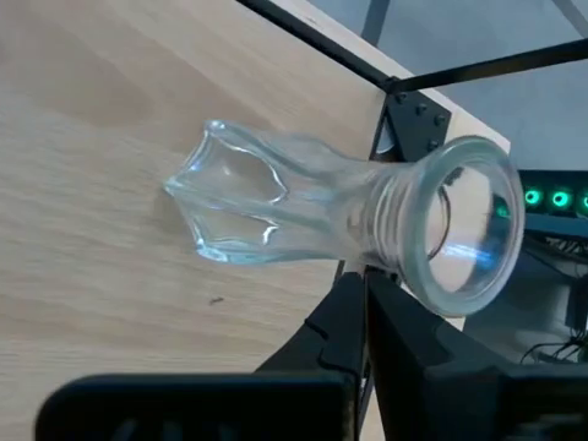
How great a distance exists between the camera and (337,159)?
0.207 meters

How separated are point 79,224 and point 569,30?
96.80 inches

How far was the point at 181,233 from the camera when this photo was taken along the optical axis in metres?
0.176

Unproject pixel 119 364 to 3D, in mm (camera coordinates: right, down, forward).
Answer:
(-72, 60, 171)

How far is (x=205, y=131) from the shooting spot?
6.91 inches

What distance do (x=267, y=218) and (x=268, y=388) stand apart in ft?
0.525

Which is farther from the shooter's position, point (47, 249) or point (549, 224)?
point (549, 224)

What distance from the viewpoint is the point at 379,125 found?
8.80 inches

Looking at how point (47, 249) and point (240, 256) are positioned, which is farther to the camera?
point (240, 256)

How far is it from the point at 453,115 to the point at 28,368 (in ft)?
0.988

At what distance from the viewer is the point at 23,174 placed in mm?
148

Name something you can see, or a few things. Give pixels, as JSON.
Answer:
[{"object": "clear flared vase", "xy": [297, 213]}]

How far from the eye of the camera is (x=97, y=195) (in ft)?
0.522

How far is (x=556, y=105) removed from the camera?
1890 millimetres

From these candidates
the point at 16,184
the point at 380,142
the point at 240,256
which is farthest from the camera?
the point at 380,142

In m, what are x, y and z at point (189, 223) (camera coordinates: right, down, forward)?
(-0.045, 0.001, 0.177)

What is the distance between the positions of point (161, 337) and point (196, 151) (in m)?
0.082

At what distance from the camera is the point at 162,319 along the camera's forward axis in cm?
17.7
